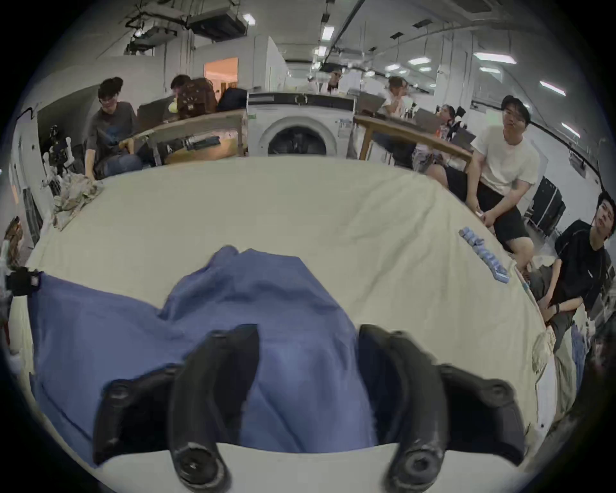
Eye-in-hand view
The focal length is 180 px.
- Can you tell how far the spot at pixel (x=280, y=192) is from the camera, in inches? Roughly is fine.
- 16 inches
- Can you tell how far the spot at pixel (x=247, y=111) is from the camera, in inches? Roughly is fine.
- 30 inches
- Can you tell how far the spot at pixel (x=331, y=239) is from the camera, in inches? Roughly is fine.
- 12 inches
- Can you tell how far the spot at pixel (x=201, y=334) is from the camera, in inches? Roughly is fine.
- 6 inches
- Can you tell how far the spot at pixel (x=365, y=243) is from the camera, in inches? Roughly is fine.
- 12 inches
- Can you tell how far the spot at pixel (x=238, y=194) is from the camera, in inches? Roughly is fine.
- 15 inches
